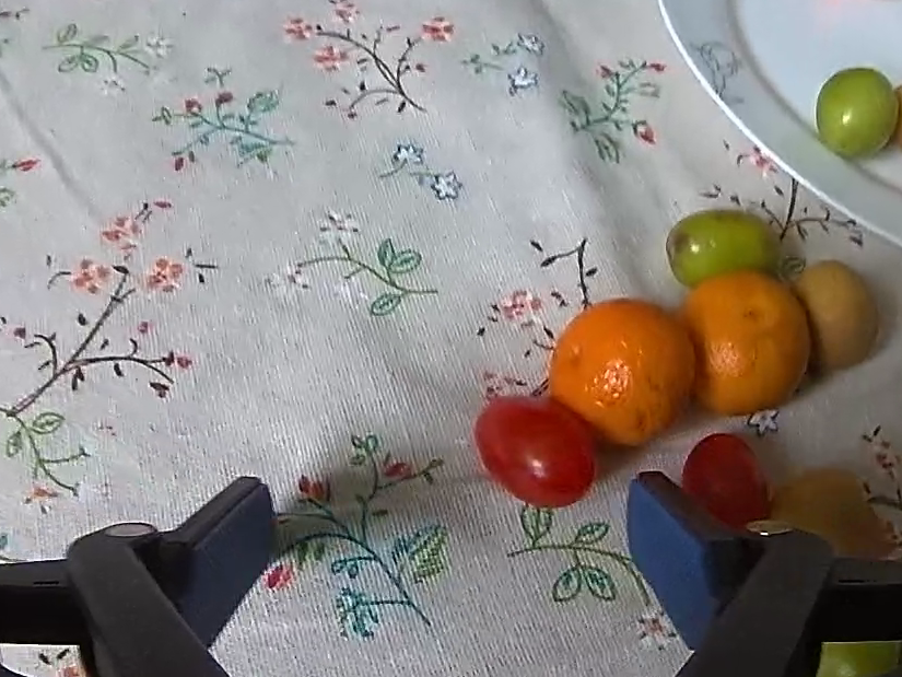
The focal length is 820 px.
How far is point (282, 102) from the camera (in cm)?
23.9
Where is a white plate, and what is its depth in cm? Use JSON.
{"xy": [754, 4], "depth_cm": 28.4}
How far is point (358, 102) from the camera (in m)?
0.242
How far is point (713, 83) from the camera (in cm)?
23.9
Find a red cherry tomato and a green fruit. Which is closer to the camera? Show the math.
Red cherry tomato: at (536, 448), depth ≈ 16.7 cm
Green fruit: at (712, 242), depth ≈ 20.1 cm
Depths: 16.7 < 20.1
Closer: red cherry tomato
